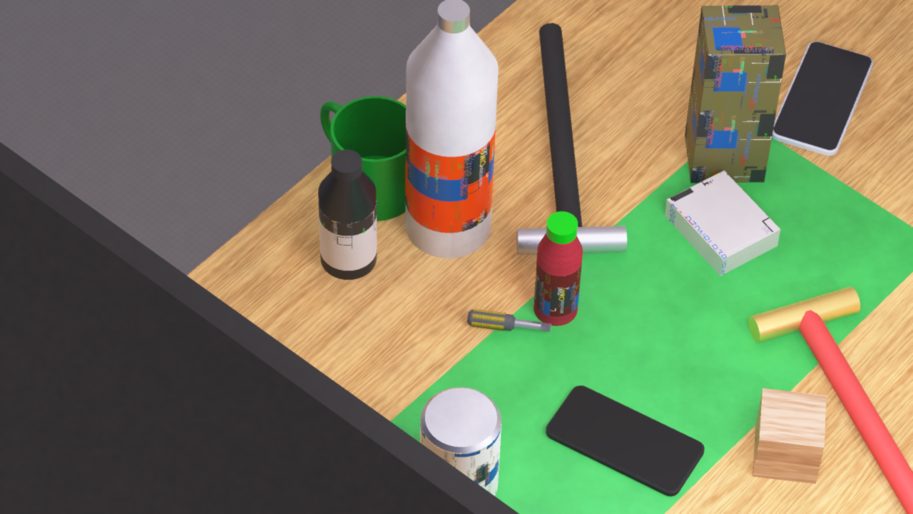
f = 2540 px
Tell me the distance between the camera and the surface at 336,92. Reply in plain English.
Approximately 3.6 m.
What's the distance from my viewpoint to the box near 722,223? Reply in plain English.
The box near 722,223 sits about 2.6 m away.
camera to the bottle near 558,270 distance pls
Reply in plain English.
Approximately 2.5 m.
Judging from the image, how far is the surface at 781,440 from the box near 722,223? Reply in plain English.
Around 0.3 m.
